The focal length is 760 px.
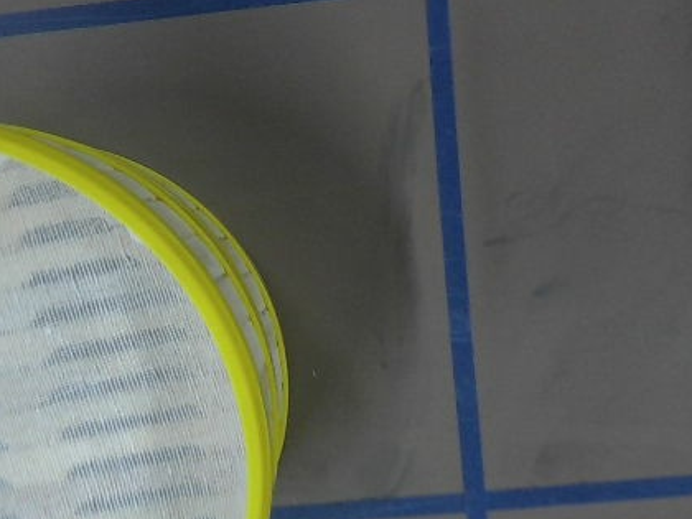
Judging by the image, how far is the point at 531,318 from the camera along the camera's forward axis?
35.1 centimetres

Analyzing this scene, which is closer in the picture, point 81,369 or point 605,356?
point 81,369

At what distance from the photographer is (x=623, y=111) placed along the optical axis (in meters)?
0.347

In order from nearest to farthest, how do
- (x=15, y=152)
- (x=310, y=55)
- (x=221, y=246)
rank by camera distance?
(x=15, y=152)
(x=221, y=246)
(x=310, y=55)

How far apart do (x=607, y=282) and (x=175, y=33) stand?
0.732ft

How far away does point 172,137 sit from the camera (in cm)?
34.4

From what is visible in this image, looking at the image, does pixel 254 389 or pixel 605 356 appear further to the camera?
pixel 605 356

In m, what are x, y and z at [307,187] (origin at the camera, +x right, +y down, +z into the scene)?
(-0.018, -0.033, 0.346)

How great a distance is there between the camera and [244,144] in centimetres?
34.5

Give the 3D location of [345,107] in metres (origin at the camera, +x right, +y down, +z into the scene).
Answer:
(-0.001, -0.067, 0.345)

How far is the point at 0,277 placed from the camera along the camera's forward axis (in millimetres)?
257

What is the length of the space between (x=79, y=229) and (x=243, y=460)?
0.097 m

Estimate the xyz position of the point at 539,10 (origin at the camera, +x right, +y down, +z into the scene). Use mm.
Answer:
(84, -108, 344)

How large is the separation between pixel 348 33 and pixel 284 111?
0.044 meters

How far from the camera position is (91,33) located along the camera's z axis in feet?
1.118

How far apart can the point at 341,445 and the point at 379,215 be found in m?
0.109

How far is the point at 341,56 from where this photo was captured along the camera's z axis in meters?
0.344

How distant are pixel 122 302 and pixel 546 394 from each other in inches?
7.86

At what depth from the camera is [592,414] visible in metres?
0.354

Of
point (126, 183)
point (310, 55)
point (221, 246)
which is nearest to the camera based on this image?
point (126, 183)

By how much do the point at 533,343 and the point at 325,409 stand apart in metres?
0.100

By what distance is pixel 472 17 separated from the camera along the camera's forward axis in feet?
1.128
